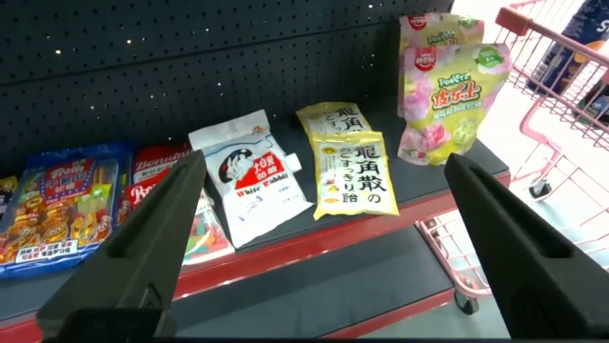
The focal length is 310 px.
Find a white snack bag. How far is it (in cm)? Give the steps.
Position in the image: (248, 168)
Opposite edges: (217, 189), (287, 159)
Size in pixels = sqrt((287 - 217)^2 + (189 - 159)^2) = 76 px
Physical size ≈ 12.4 cm
Depth = focal length * physical size / size in pixels = 310 * 12.4 / 76 = 50.6 cm
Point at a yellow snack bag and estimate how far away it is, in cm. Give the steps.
Position in the image: (352, 170)
Opposite edges: (315, 177), (389, 172)
Size in pixels = sqrt((389 - 315)^2 + (177 - 172)^2) = 74 px
Physical size ≈ 12.3 cm
Depth = focal length * physical size / size in pixels = 310 * 12.3 / 74 = 51.5 cm
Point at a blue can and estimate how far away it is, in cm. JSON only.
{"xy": [586, 30], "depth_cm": 47.6}
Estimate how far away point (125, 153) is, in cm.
55.5
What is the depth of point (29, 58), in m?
0.45
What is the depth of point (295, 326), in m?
0.75
